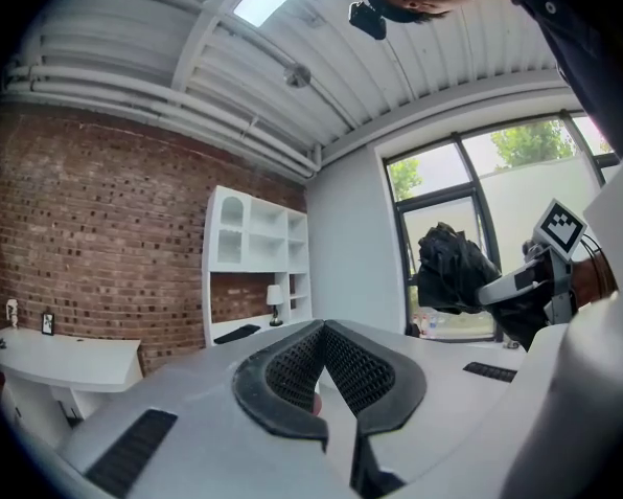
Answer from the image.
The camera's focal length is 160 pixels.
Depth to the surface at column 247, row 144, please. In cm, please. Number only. 137.7
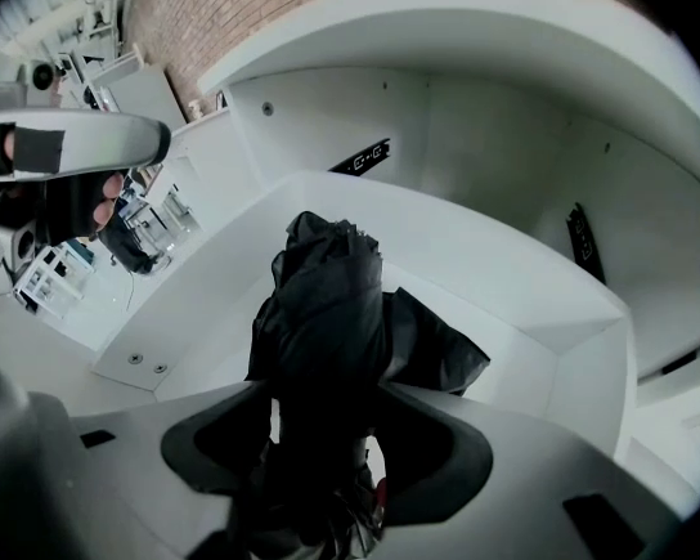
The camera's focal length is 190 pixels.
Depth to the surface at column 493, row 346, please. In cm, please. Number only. 15.8
